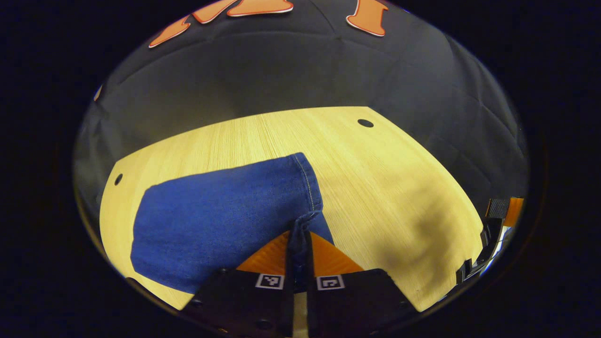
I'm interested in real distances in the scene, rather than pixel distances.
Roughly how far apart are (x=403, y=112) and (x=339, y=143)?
16.86 inches

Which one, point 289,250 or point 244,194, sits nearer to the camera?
point 289,250

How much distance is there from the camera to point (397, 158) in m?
0.290

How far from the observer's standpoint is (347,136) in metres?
0.336

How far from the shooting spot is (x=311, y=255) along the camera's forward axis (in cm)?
9.5

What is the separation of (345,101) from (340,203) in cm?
38.1

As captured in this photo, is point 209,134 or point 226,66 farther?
point 209,134

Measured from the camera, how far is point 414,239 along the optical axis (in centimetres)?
16.4

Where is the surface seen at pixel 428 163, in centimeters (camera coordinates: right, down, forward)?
(32.8, -1.9, 28.5)

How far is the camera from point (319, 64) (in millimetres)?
286

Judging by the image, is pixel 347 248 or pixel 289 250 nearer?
pixel 289 250

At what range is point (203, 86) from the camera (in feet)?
0.801

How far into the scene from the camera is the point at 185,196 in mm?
185

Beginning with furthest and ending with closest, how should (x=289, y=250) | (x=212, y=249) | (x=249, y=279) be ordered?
1. (x=212, y=249)
2. (x=289, y=250)
3. (x=249, y=279)

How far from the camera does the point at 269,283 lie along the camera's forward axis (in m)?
0.059

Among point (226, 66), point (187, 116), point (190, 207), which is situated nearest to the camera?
point (190, 207)

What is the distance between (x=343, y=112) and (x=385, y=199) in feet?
1.063

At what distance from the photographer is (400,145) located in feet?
1.064

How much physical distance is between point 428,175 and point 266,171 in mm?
351

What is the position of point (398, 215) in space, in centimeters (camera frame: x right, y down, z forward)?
(15.8, 8.5, 19.6)

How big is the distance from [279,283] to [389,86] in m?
0.582

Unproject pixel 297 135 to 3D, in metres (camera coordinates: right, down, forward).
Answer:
(-0.007, -0.087, 0.335)

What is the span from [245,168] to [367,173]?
0.702ft
